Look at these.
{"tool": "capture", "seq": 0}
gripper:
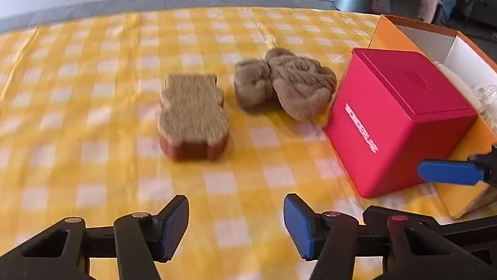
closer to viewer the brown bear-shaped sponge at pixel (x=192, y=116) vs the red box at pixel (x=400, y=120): red box
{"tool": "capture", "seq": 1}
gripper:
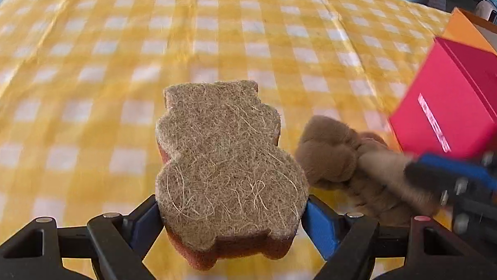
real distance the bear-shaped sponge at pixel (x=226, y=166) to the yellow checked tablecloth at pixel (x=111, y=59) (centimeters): 25.7
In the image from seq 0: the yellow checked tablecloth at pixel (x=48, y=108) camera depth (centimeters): 34.3
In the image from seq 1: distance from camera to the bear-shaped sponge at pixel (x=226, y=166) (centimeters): 14.0
